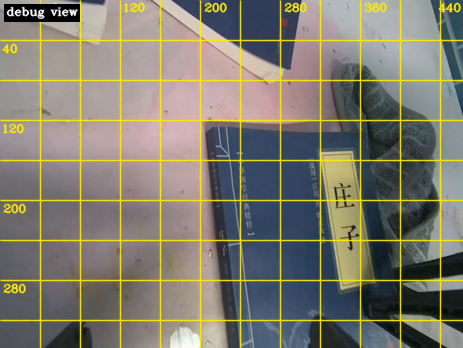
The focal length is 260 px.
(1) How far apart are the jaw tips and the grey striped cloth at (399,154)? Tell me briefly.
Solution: Close to 223 mm.
